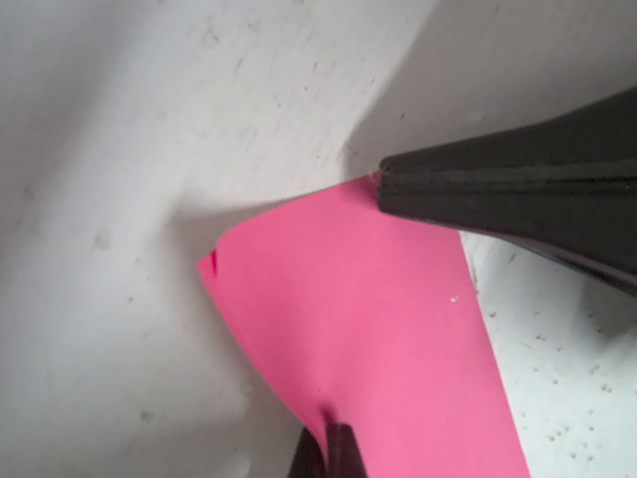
Getting the TCP in line with the paper near 340,287 takes 2 mm right and 33 mm up.
